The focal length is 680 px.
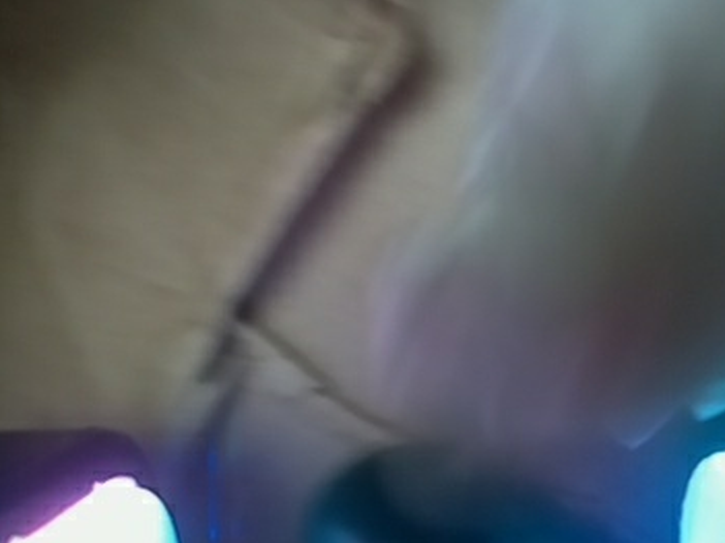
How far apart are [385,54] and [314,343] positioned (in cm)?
3.1

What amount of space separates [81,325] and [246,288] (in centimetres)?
2.2

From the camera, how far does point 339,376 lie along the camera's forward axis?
7.3 cm

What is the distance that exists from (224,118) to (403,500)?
0.147 ft

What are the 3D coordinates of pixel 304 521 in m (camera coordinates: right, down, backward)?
(-0.006, 0.027, -0.076)

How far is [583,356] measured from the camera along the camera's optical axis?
67mm

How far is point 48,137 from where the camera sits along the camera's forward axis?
0.266 feet

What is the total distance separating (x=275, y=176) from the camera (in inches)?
2.86

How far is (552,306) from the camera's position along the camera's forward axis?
0.221 ft

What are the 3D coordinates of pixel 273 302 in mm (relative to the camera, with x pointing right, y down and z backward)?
(-10, 3, -75)

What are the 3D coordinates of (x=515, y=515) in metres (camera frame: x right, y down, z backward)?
(0.015, 0.025, -0.069)

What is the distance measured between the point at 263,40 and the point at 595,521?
0.198ft

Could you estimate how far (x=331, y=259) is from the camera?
2.86 inches

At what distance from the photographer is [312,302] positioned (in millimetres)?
73

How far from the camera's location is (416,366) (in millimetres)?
71

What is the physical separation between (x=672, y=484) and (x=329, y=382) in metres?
0.036

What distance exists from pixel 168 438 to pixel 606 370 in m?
0.049

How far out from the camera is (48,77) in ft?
0.265
